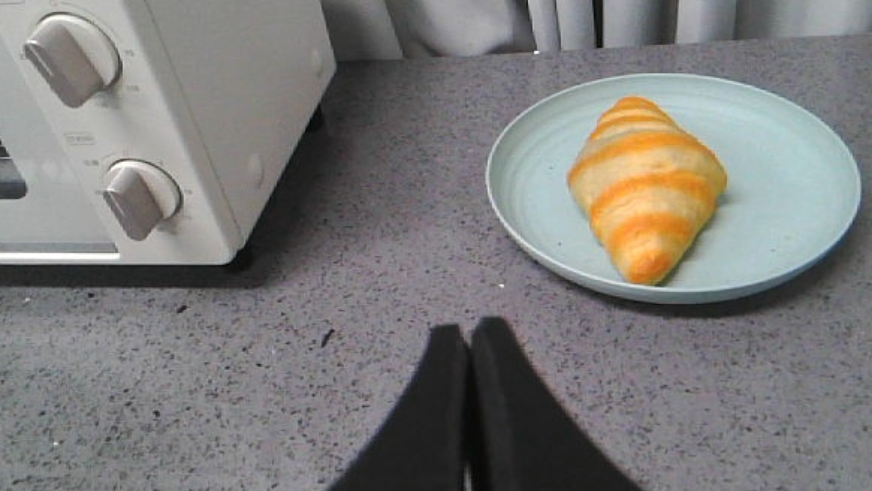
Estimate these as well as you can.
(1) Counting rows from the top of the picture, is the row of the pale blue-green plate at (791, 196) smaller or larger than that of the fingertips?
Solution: smaller
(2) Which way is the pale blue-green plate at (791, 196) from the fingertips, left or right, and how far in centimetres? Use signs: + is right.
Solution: 18.0
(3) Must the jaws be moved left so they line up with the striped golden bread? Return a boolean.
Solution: false
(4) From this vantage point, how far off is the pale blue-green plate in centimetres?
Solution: 40.9
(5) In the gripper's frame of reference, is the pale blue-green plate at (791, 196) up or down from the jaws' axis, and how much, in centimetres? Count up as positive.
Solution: -8.3
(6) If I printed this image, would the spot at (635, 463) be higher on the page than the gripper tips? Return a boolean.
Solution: false
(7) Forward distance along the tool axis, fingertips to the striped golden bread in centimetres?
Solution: 25.2
